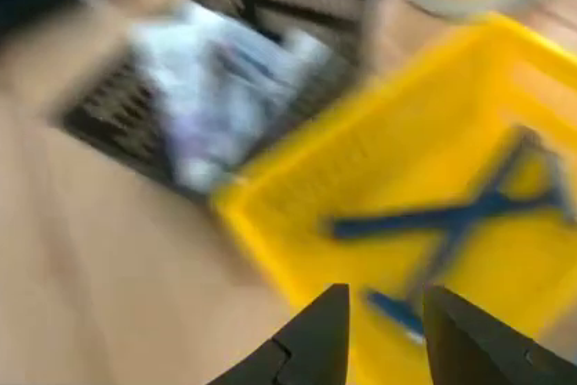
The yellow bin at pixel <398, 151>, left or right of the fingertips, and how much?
Around 1.1 centimeters right.
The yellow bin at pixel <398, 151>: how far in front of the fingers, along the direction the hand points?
12.0 centimeters from the fingertips.
